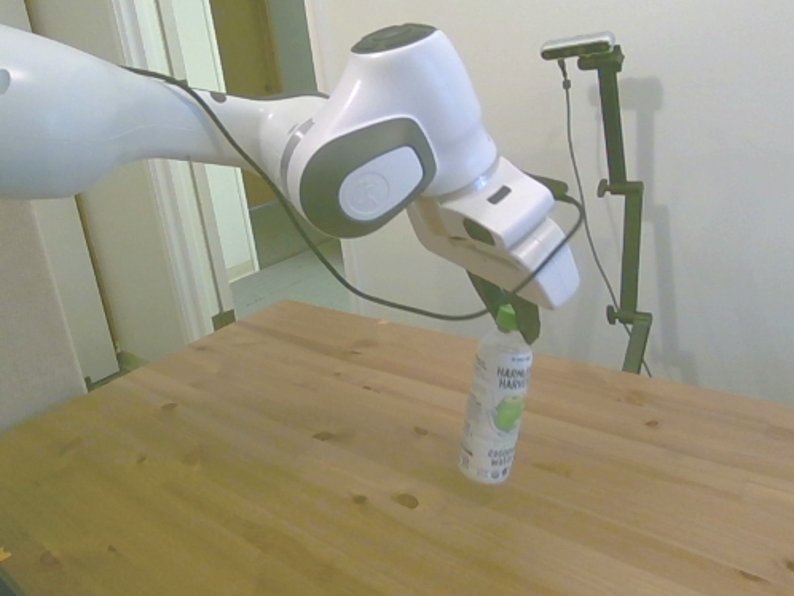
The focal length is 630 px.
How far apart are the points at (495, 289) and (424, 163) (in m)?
0.21
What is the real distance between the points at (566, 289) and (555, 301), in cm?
1.5
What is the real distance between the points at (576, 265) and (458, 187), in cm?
11.9
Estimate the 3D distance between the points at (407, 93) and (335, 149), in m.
0.07
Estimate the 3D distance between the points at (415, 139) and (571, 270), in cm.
17.5
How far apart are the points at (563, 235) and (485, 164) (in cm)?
8.6
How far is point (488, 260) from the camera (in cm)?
57.2
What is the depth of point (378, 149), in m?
0.46
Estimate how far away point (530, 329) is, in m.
0.63
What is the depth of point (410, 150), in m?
0.47
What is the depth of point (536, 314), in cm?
63.0
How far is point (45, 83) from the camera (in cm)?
37.0
